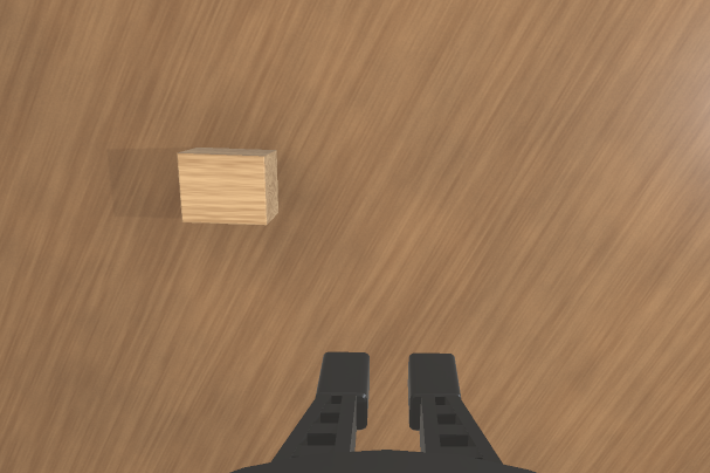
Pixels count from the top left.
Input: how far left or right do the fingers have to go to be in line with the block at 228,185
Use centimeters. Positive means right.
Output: -6.3
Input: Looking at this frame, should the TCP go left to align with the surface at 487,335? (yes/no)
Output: no
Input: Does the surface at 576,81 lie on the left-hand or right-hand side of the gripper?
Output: right
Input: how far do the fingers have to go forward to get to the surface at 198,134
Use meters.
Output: 0.138
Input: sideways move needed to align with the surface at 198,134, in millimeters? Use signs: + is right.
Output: -81
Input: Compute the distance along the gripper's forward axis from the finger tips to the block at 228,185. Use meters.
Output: 0.110
